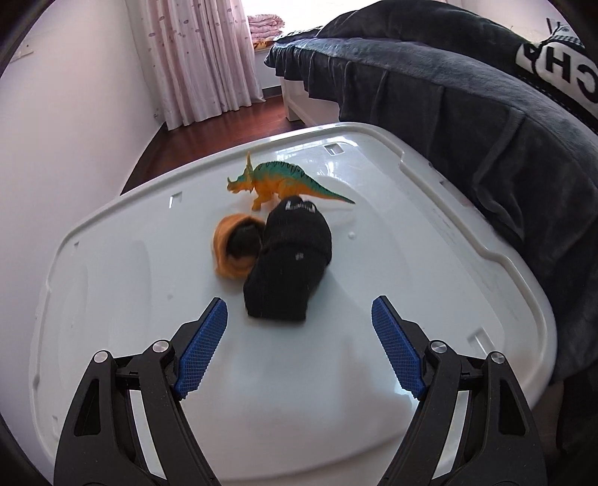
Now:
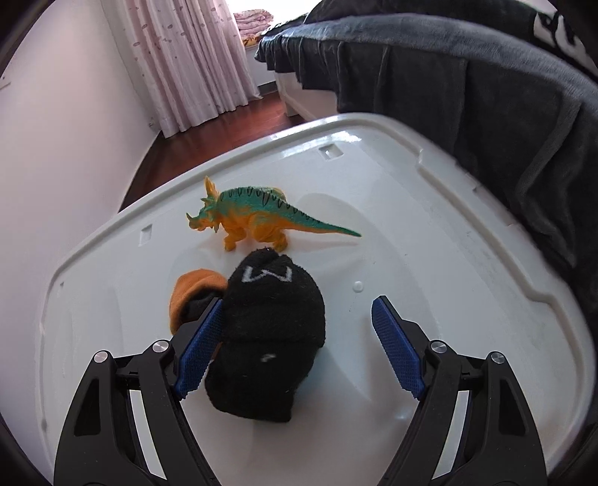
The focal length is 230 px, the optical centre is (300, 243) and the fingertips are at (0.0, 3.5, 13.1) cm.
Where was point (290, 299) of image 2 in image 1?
[315, 221]
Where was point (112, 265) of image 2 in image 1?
[139, 224]
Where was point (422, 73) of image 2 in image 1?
[411, 93]
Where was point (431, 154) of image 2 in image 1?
[410, 156]
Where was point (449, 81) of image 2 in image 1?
[429, 102]
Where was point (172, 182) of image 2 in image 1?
[196, 162]
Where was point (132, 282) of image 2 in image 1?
[163, 235]
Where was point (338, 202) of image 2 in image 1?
[338, 182]
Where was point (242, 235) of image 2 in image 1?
[268, 197]
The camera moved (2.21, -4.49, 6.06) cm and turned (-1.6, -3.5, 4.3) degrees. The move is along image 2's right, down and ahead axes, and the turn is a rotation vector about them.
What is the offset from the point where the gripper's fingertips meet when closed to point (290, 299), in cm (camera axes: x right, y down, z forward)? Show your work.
Same point in image 1: (315, 221)
Lens distortion: small
Corrected for the turn = (315, 221) rotated by (1.6, 3.5, -4.3) degrees = (327, 213)
Disparity in y = 213 - 299 = -86 px
Pixels from centre = 213 - 243 = -30 px
Depth = (focal length * move down - pixels from centre * move ahead) / disparity = (230 * (-4.49) - (-30) * 6.06) / (-86) = (-1032.7 - (-181.8)) / (-86) = -850.9 / (-86) = 9.9 cm
Right of the camera = (x - centre x) * depth / focal length = (290 - 300) * 9.9 / 230 = -0.4 cm
Down from the camera = (y - centre y) * depth / focal length = (299 - 243) * 9.9 / 230 = 2.4 cm
Offset = (right, down, depth) - fingertips = (-0.4, 2.4, 9.9) - (0.0, 3.5, 13.1) = (-0.4, -1.1, -3.2) cm
Between the fingers? no
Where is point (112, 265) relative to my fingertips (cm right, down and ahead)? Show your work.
Same point in image 1: (139, 224)
Lens distortion: too large to triangulate
Depth by eye ~ 20.6 cm
Right of the camera ~ -22.5 cm
Down from the camera ~ 2.6 cm
Offset = (right, down, depth) - fingertips = (-22.5, 2.6, 20.6) - (0.0, 3.5, 13.1) = (-22.5, -0.9, 7.5) cm
Between the fingers? no
